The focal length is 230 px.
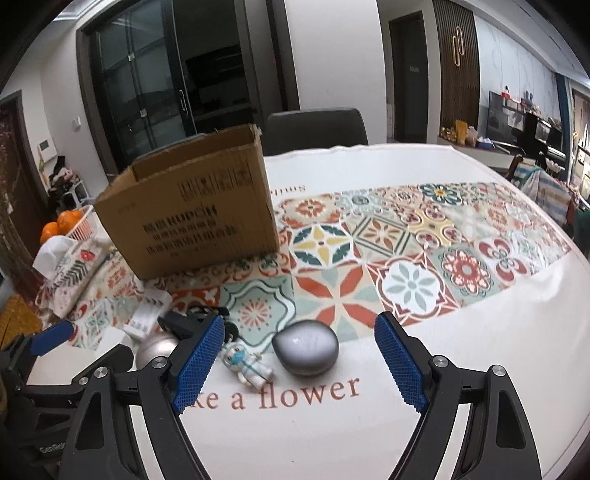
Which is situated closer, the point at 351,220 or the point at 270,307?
the point at 270,307

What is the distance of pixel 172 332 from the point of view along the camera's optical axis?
20.6cm

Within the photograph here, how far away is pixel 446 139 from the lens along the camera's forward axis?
6.132 ft

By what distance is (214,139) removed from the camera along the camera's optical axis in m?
0.310

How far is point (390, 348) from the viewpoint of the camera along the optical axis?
0.302ft

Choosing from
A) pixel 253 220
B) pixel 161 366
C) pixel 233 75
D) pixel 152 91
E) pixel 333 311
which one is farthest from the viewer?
pixel 233 75

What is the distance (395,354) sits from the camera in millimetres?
86

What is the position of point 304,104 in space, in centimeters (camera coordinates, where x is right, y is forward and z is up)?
(3.7, 118.9, 92.8)

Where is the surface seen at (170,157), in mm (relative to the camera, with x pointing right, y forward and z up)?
(-211, 309, 160)

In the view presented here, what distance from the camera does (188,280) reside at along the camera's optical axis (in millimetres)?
290

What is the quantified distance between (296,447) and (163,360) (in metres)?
0.140

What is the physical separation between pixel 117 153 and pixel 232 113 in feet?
6.399

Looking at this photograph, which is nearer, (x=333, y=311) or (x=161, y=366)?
(x=161, y=366)

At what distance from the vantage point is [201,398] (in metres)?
0.169

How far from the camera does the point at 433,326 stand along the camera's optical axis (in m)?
0.195

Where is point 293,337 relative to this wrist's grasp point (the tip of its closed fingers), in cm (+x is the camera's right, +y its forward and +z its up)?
(-0.5, 5.6, -3.4)

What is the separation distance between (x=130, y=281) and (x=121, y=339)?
0.137 meters

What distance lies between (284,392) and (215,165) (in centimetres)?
22.6

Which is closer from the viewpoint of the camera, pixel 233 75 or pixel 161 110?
pixel 161 110

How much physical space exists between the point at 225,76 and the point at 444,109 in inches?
115.10

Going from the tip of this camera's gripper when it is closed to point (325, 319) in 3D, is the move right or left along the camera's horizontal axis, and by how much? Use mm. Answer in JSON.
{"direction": "right", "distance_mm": 26}

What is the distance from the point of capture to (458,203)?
0.352m

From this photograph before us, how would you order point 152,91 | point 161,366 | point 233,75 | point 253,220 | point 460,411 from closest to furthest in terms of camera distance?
point 161,366 < point 460,411 < point 253,220 < point 152,91 < point 233,75

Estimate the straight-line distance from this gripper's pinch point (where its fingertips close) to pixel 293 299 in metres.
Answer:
0.119

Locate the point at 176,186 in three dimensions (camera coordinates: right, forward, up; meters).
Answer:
(-0.132, 0.213, 0.073)

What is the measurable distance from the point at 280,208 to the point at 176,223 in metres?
0.196

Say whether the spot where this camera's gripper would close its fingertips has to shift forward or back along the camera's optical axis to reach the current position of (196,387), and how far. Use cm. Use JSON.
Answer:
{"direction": "back", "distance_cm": 5.6}
